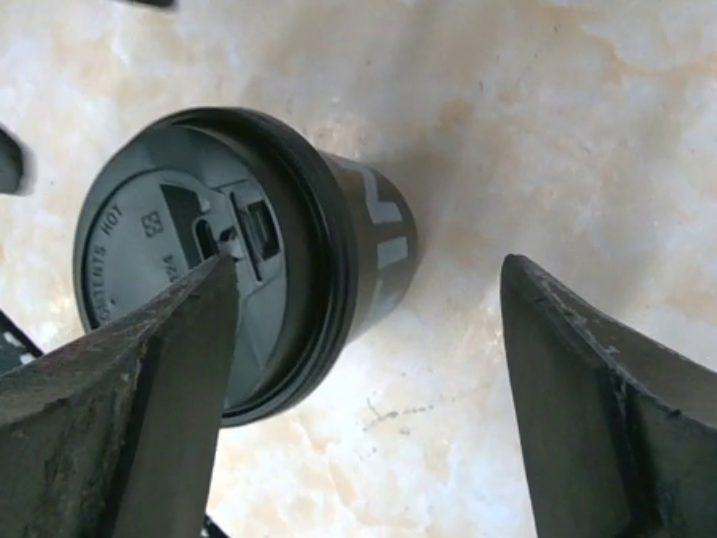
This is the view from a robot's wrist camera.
1. How far must I translate sideways so my jaws align with the black lid near (192, 199)?
left by 4.7 cm
2. How deep is the black lid near (192, 199) relative to the fingertips, in the gripper's pointing direction?
~3.1 cm
